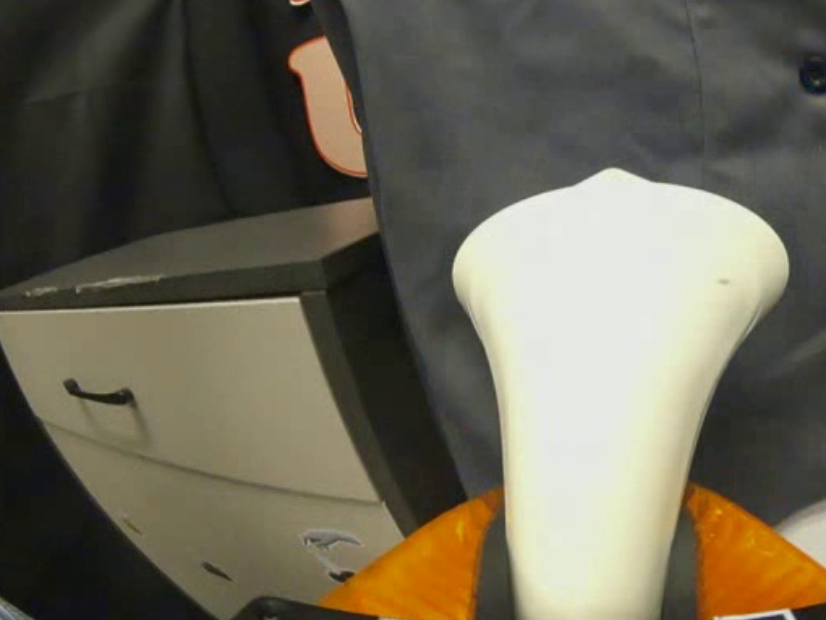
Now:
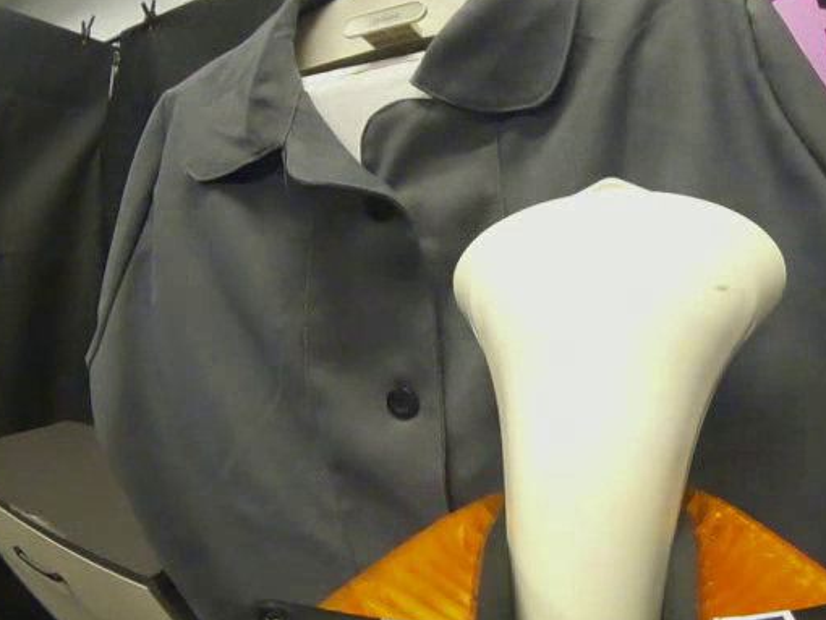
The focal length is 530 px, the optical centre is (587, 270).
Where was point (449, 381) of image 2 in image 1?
out of view
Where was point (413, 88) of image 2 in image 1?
out of view
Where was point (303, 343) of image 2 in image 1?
out of view
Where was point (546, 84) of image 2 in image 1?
out of view
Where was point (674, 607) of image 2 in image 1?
on the gripper
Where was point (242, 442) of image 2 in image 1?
out of view
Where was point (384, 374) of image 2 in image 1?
out of view
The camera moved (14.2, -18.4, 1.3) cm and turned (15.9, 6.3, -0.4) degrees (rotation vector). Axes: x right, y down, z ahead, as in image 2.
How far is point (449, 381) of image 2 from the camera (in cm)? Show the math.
Match in image 1: out of view, so can't triangulate
Depth by eye ≈ 20.7 cm
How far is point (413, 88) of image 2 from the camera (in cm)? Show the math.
Match in image 1: out of view, so can't triangulate
Depth by eye ≈ 22.7 cm
